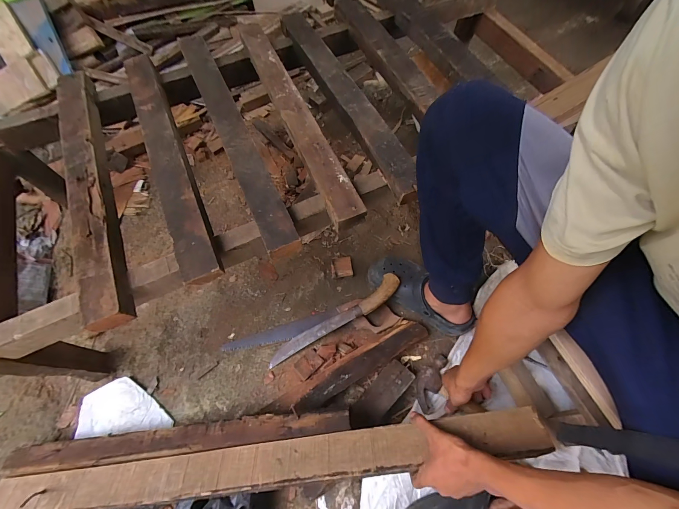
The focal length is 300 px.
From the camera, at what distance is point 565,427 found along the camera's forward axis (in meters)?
0.376

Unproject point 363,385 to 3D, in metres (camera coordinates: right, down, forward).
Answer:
(0.054, 0.299, 0.681)

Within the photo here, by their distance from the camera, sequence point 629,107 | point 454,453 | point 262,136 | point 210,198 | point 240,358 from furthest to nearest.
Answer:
point 262,136 > point 210,198 > point 240,358 > point 454,453 > point 629,107

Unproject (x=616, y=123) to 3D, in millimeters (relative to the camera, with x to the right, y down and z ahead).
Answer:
(204, -96, 220)

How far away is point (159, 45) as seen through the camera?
104.7 cm

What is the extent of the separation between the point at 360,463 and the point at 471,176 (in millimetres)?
476

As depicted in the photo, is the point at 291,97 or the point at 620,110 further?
the point at 291,97

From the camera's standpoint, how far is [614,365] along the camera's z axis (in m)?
0.342

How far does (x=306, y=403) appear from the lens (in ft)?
2.057

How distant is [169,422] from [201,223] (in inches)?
17.98

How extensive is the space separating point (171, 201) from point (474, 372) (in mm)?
602

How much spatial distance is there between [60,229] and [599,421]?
130.0 centimetres

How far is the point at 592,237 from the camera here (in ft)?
0.879

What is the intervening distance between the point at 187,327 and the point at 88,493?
0.328 metres

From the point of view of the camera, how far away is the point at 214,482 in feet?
1.657

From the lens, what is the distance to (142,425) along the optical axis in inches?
25.09

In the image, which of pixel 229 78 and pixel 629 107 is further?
pixel 229 78

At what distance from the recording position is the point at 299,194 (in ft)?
3.048

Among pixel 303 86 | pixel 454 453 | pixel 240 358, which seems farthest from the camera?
pixel 303 86

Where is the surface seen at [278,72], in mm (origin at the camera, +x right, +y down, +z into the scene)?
(-131, -393, 645)

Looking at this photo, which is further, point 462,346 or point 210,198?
point 210,198

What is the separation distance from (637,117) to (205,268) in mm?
502

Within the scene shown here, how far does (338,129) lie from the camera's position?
3.393 feet
